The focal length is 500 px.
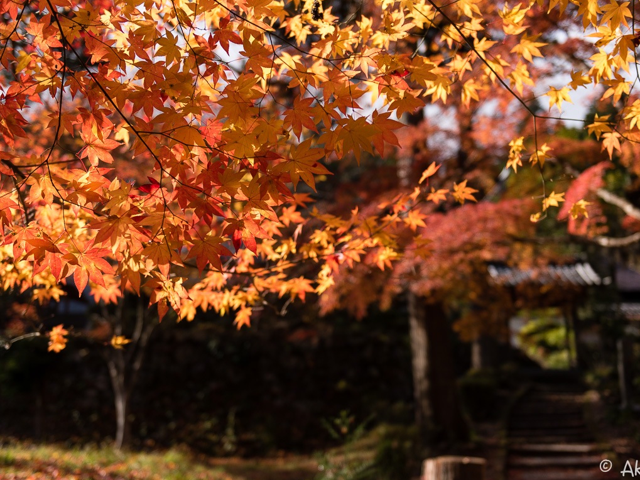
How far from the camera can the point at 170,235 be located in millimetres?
1548

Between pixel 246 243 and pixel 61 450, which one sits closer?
pixel 246 243

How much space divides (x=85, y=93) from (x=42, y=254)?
1.88 feet

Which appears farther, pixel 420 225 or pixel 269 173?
pixel 420 225

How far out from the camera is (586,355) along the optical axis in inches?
522

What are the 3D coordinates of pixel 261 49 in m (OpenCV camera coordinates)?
(-0.19, -0.63, 1.67)

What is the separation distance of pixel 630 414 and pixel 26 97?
9461mm

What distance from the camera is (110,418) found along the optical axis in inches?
412

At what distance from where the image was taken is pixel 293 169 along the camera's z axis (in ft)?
5.02

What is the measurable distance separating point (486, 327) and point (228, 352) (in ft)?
19.1

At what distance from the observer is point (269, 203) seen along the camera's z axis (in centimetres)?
169

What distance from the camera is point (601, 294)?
38.0 ft

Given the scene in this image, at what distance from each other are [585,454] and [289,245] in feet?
22.2

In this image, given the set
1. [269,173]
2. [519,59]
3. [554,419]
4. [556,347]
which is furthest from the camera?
[556,347]

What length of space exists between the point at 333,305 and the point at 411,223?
4.20m

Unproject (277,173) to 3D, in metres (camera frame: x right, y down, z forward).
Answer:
(-0.13, -0.20, 1.53)

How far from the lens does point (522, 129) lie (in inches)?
274

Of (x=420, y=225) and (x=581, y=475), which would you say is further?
(x=581, y=475)

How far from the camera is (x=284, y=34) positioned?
2.91 m

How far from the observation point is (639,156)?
5.65 metres

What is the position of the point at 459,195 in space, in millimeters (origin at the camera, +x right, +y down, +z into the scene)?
(681, -220, 2466)

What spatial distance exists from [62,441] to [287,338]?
4.85 metres

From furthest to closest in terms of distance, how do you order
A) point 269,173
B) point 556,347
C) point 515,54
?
point 556,347, point 515,54, point 269,173
